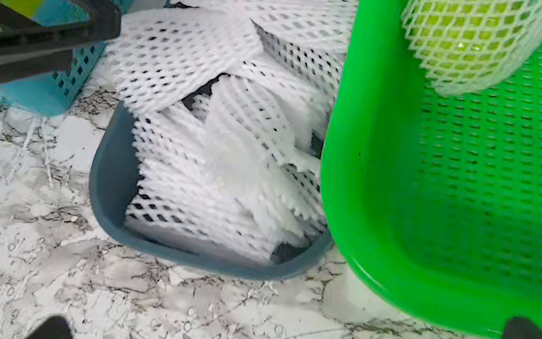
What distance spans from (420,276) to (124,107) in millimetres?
216

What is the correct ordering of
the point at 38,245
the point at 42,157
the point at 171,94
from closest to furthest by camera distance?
1. the point at 171,94
2. the point at 38,245
3. the point at 42,157

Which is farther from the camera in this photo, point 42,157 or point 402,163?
point 42,157

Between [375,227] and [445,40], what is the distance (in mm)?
140

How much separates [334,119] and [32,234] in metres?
0.259

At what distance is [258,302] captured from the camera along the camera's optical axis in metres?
0.329

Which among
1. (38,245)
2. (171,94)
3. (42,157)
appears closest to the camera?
(171,94)

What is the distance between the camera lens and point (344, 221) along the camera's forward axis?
0.771 ft

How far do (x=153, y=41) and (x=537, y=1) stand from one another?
0.263 meters

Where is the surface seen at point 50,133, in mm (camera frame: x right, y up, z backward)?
(-191, 32, -412)

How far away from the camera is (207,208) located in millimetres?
286

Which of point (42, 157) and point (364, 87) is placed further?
point (42, 157)

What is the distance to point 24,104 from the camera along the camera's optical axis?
0.381 metres

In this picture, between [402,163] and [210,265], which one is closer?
[210,265]

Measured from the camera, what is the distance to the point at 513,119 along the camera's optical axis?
1.102 ft

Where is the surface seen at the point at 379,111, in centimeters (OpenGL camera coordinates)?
(6.7, 3.4, -27.9)

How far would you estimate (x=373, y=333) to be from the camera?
1.014ft

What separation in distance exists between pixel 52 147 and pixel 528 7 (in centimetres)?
38.3

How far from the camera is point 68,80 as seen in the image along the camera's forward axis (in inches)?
15.49

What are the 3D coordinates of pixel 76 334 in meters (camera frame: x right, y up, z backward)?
(-0.131, -0.100, -0.343)

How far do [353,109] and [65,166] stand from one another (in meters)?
0.258

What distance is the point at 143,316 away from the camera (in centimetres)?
33.9

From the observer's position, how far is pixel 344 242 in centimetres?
23.3
